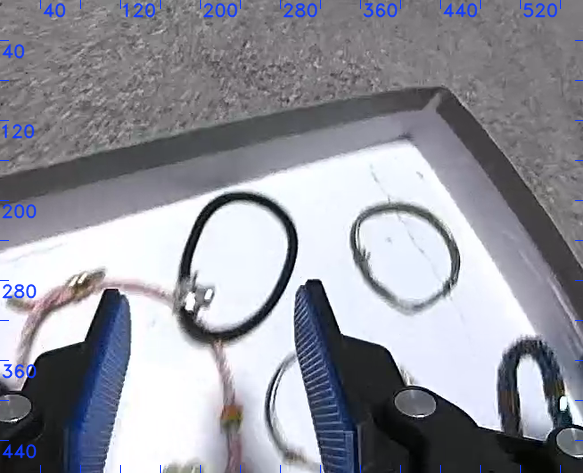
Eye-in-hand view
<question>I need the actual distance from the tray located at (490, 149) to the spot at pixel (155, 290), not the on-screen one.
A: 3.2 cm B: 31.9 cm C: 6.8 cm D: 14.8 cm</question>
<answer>D</answer>
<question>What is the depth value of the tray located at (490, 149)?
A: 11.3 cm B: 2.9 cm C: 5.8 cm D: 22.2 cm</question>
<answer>D</answer>
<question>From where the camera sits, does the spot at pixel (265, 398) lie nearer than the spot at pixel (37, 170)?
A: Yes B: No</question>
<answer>B</answer>
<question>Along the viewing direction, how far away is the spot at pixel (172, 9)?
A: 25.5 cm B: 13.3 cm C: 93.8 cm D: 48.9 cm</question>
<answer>A</answer>
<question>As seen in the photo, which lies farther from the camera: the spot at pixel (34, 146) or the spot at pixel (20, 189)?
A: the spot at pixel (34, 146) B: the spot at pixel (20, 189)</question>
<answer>A</answer>
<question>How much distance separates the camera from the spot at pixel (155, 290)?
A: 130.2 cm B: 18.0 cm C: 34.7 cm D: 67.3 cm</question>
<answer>B</answer>
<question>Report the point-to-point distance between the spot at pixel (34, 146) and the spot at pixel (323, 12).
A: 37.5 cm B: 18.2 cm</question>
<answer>B</answer>
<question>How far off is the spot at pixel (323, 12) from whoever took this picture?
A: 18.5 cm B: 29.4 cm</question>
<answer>B</answer>
